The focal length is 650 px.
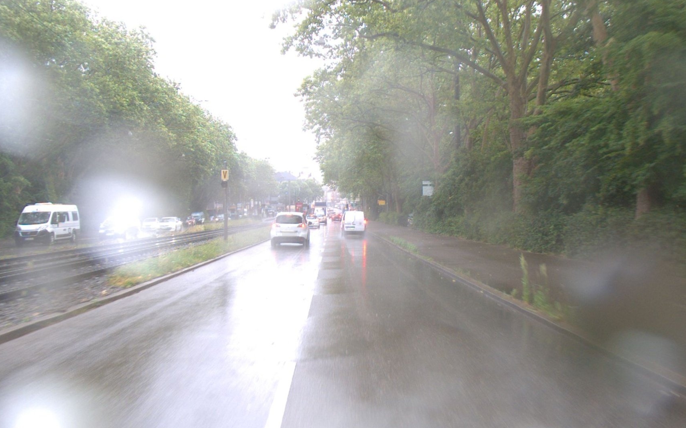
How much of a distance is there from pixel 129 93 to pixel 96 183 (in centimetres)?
1699

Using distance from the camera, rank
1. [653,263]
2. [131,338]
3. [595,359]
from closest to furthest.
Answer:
[595,359]
[131,338]
[653,263]

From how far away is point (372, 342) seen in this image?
784 cm

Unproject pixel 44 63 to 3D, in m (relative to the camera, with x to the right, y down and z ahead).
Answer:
(-20.50, -9.88, 45.56)

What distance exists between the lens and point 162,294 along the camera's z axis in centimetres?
1250

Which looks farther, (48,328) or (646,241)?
(646,241)

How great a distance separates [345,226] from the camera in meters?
44.5

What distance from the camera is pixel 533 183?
25.1 metres

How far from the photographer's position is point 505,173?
30.4m

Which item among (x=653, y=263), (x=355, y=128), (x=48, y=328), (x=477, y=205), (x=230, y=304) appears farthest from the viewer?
(x=355, y=128)

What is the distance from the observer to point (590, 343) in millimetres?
7947

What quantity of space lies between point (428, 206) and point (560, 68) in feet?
71.1

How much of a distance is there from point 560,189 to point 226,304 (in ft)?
47.5

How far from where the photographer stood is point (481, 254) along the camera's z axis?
22.7m

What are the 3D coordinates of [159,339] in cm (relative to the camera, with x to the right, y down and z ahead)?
(-225, 147, 807)

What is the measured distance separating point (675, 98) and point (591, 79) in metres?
6.33

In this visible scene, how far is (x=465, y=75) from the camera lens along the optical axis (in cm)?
3291

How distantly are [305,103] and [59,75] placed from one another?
18672mm

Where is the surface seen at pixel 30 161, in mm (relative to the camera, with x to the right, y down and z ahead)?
(-26932, -4317, 57161)

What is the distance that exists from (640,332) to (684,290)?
164 inches

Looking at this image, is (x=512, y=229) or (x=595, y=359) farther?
(x=512, y=229)

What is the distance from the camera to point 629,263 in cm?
1620

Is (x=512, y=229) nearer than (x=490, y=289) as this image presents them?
No
